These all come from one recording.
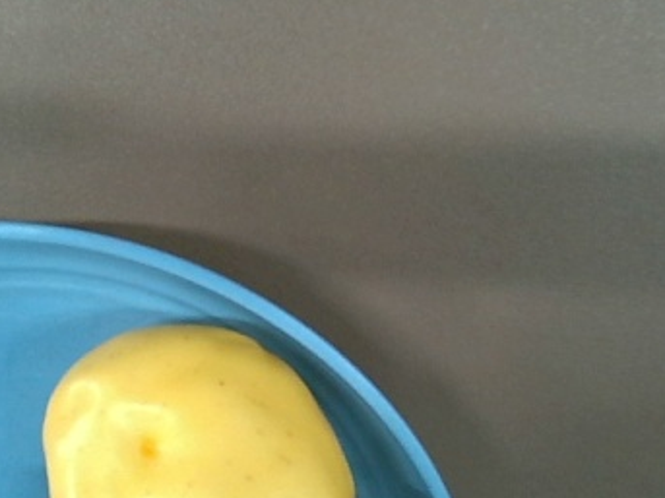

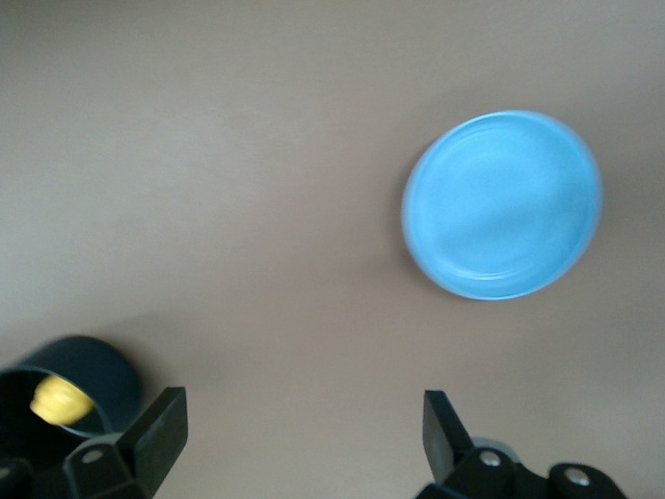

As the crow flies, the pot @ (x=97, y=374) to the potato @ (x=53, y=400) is 7.0 centimetres.
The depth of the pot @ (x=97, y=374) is 46.5 centimetres.
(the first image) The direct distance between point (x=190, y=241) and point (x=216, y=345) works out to 2.9 centimetres.
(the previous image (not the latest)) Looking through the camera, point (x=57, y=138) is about 15.5 centimetres away.
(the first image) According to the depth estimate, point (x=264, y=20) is 15.3 centimetres from the camera.
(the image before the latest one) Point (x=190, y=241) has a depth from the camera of 16.2 centimetres.
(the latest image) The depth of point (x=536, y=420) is 50.6 centimetres.
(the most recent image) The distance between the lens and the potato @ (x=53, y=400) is 47.6 centimetres.
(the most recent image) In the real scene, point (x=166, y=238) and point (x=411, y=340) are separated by 31.8 centimetres, point to point.
